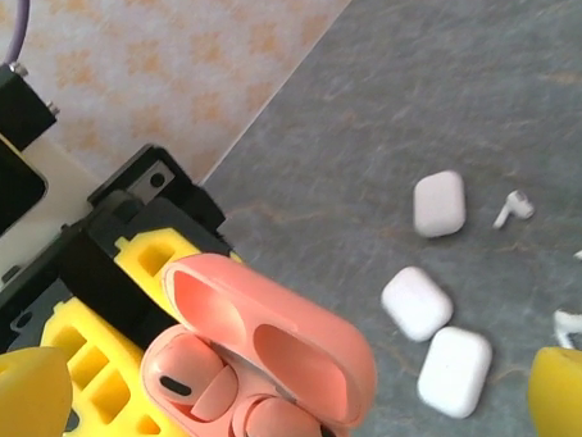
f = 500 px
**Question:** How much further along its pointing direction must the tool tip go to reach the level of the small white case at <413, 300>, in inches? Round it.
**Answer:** Approximately 10 in.

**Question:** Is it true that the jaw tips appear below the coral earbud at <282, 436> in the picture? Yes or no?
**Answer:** No.

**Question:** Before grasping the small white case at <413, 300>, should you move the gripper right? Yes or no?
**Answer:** yes

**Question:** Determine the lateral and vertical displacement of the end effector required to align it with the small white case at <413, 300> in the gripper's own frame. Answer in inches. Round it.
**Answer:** You'd move 4 in to the right and 7 in down.

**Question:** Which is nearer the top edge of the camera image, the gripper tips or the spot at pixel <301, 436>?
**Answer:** The gripper tips are closer to the top edge than the spot at pixel <301, 436>.

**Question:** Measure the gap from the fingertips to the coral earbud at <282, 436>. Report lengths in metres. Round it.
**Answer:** Estimated at 0.02 m.

